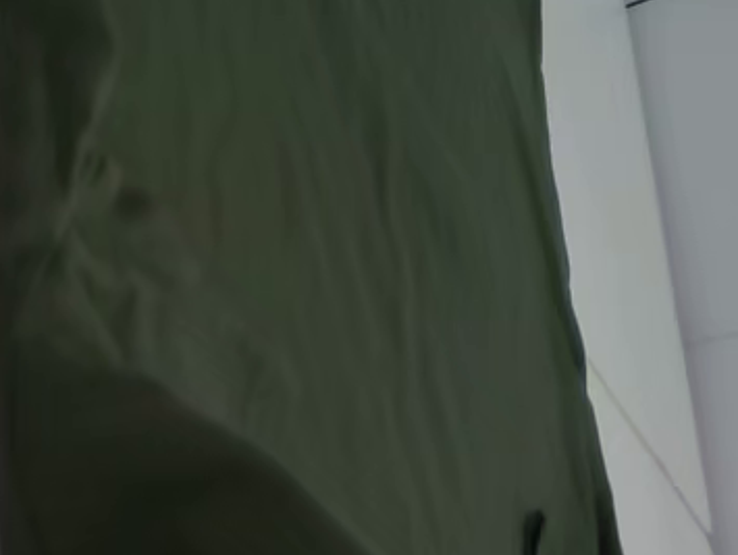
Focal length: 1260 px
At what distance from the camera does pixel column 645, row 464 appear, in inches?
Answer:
Approx. 33.4 in
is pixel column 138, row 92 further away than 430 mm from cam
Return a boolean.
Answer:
False
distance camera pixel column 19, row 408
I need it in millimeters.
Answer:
Approx. 237 mm
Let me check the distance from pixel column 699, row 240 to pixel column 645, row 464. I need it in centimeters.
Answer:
Approx. 39.4 cm
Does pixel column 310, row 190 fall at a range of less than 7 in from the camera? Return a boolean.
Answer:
False
